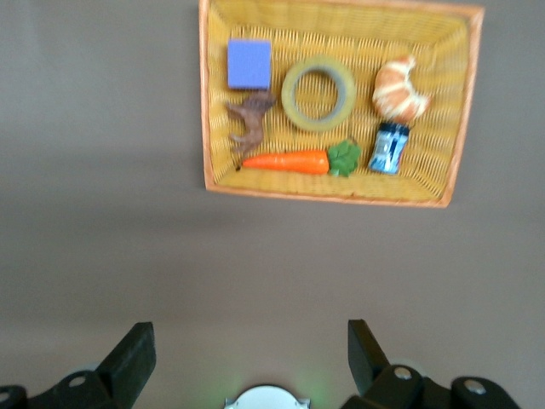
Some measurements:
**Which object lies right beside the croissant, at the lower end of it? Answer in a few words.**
A small blue and white container

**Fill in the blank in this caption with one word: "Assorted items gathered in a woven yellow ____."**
basket

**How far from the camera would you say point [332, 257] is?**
61.5 centimetres.

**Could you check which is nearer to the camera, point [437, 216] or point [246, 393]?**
Point [437, 216].

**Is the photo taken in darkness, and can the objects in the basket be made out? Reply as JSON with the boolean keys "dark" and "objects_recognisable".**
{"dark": false, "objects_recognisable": true}

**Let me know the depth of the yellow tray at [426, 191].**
54.6 centimetres.

